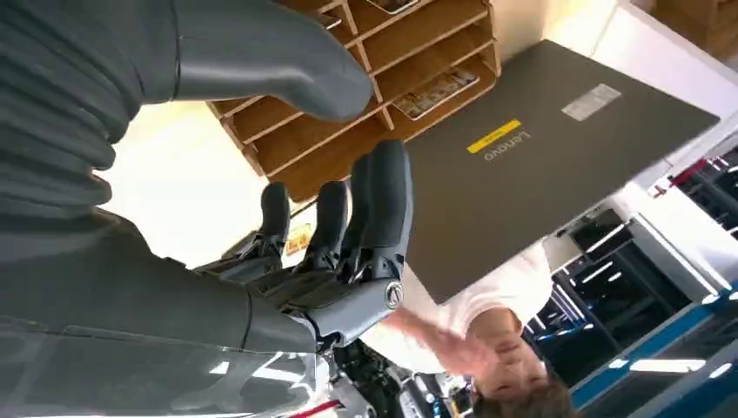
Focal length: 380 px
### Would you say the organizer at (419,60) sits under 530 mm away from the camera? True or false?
True

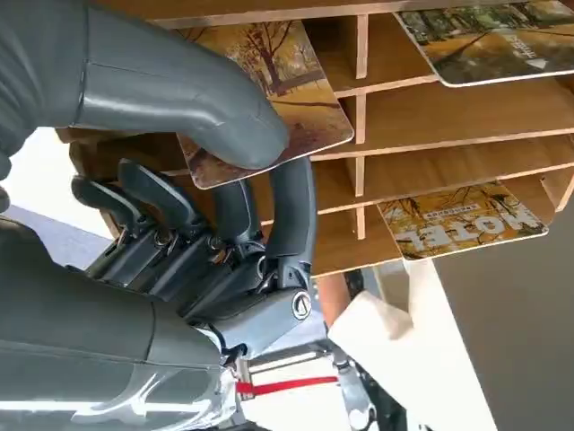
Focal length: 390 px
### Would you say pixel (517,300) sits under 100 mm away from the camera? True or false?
False

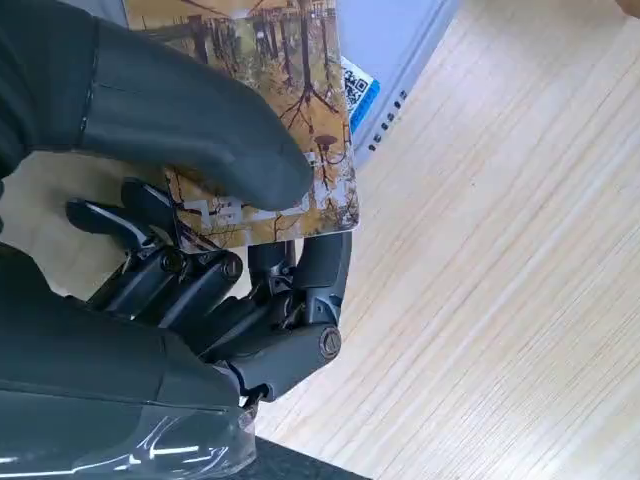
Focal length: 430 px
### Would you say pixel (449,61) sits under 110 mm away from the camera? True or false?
False

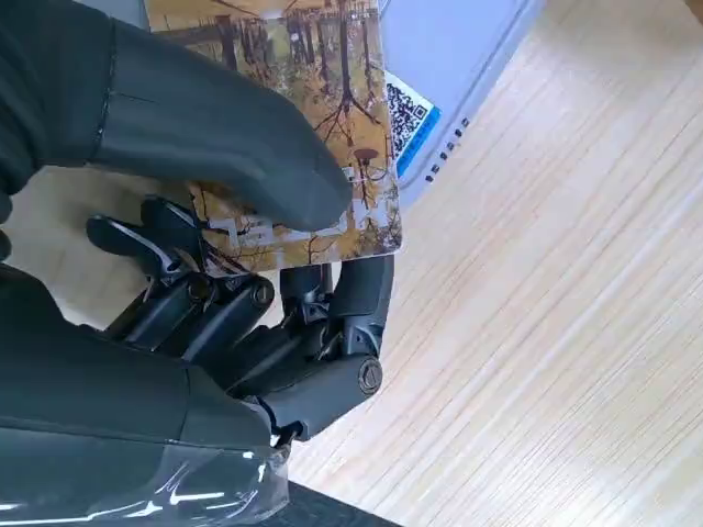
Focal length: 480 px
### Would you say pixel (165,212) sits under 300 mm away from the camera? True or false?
True

